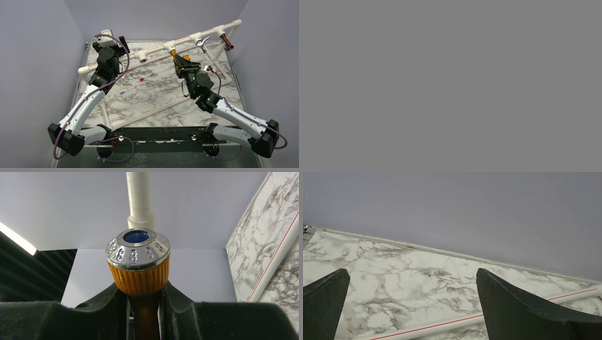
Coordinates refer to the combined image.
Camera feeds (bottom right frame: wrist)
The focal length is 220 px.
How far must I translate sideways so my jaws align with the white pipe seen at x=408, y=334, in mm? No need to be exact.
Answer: left by 23 mm
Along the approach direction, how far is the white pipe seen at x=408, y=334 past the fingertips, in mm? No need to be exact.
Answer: around 75 mm
